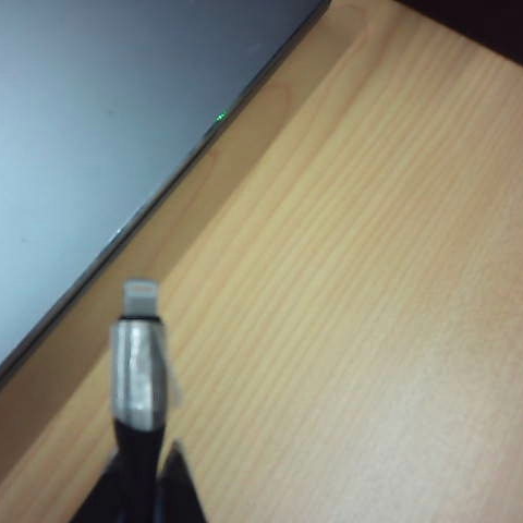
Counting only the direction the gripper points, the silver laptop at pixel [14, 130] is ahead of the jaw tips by 12 cm.
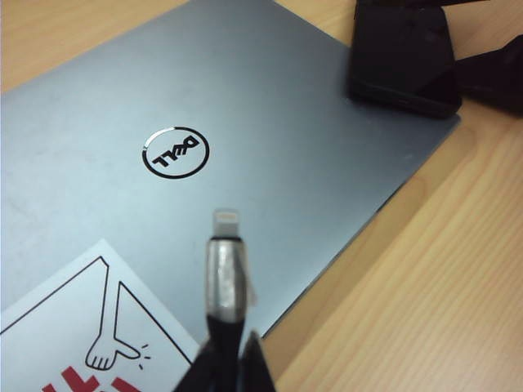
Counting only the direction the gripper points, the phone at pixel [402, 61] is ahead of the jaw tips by 22 cm.
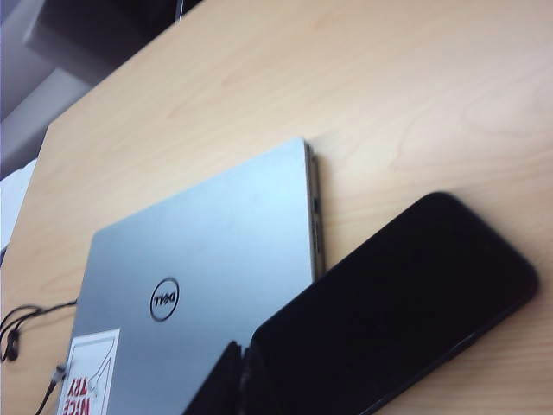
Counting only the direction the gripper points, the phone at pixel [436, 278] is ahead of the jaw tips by 11 cm.
